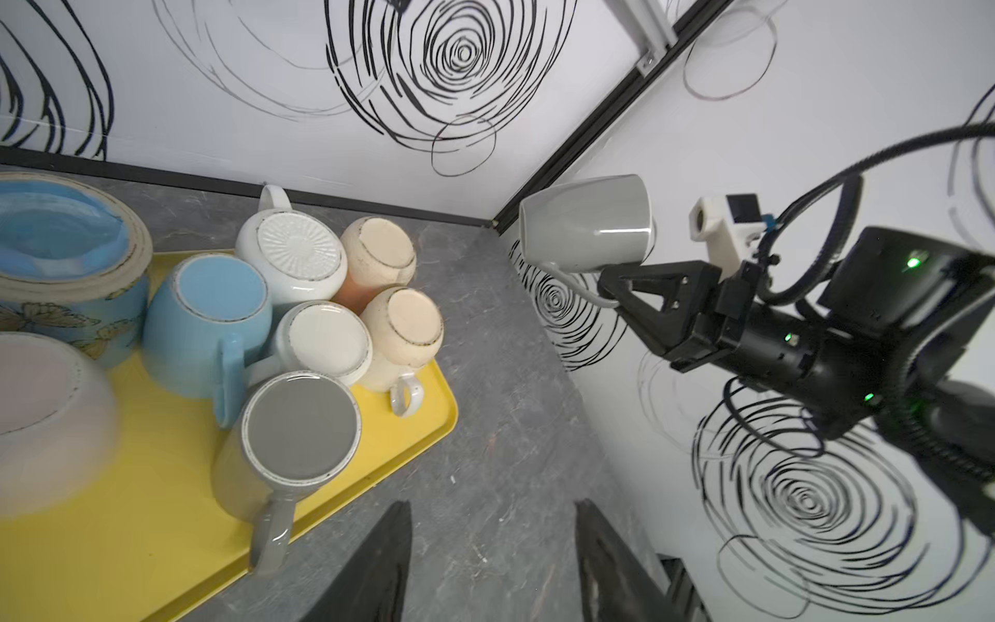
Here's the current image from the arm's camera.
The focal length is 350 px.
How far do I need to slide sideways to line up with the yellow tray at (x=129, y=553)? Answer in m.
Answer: That's 0.246 meters to the left.
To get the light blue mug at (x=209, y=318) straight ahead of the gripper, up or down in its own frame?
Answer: It's down in the gripper's frame.
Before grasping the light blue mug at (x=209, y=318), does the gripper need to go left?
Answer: Yes
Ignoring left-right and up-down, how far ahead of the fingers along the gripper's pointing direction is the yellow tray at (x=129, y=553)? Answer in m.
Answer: Roughly 0.085 meters.
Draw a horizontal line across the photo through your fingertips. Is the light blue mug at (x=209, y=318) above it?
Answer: Yes.
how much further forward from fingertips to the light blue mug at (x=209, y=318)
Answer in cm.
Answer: I'd say 15.5 centimeters.
